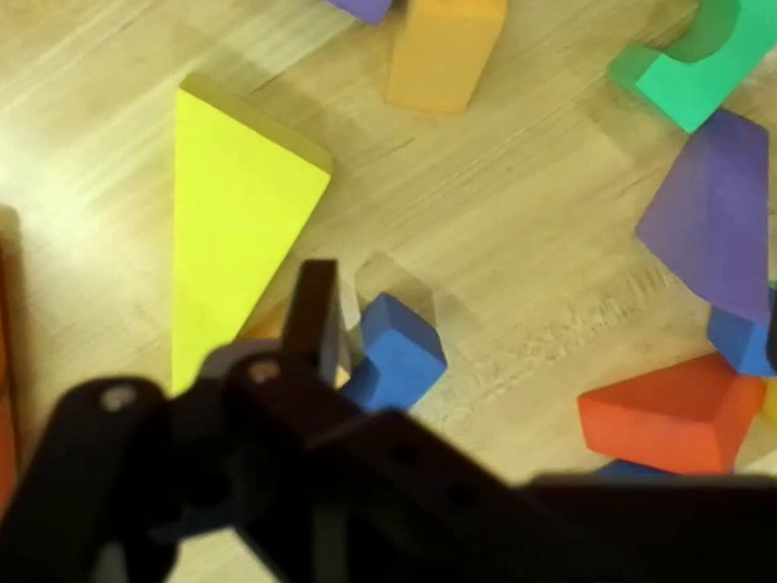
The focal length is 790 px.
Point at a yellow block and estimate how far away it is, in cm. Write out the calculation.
Position in the image: (457, 8)
Endpoints: (408, 4), (501, 29)
Size in the image = √((501 − 408)² + (29 − 4)²) = 96 px
Real size ≈ 3.8 cm
Distance from the camera = focal length × real size / size in the image = 790 × 3.8 / 96 = 31.3 cm
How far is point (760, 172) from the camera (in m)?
0.375
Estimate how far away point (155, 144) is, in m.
0.366
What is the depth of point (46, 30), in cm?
34.4
